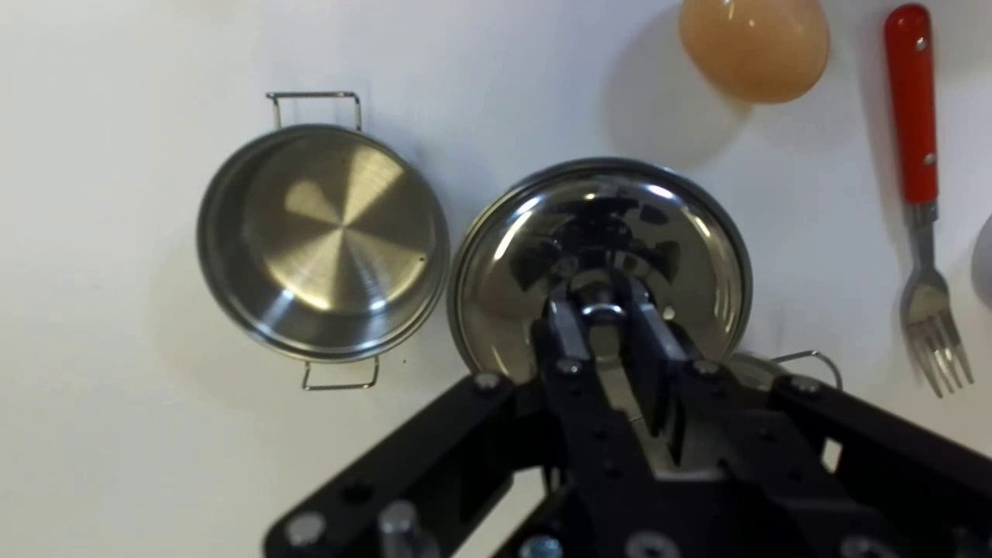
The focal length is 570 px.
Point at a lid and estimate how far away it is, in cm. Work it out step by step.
Pixel: (496, 294)
Endpoints: (452, 284), (745, 246)
Size in pixels = √((745 - 452)² + (284 - 246)²) = 295 px
Actual size ≈ 9.2 cm
Depth = focal length × actual size / size in pixels = 570 × 9.2 / 295 = 17.8 cm
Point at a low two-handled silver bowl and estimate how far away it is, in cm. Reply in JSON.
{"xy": [325, 240], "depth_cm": 25.1}
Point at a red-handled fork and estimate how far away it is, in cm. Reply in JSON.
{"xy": [914, 116], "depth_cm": 24.0}
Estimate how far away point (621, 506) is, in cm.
8.0
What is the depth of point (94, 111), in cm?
23.8
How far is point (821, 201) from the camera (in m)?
0.26
